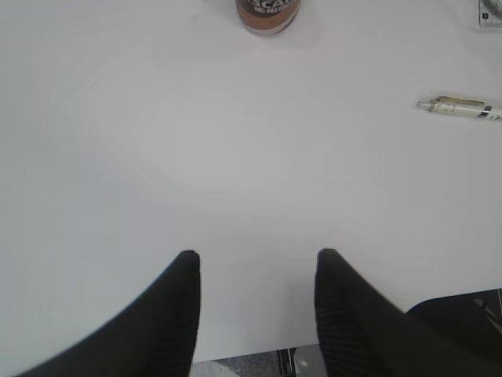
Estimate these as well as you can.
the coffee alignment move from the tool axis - Right 0.2 inches / up 3.2 inches.
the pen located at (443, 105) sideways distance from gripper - Right 6.6 inches.
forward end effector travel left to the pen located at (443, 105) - 9.7 inches.
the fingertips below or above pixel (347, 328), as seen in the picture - Above.
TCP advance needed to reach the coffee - 9.8 inches.
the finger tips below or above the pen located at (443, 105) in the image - Below.
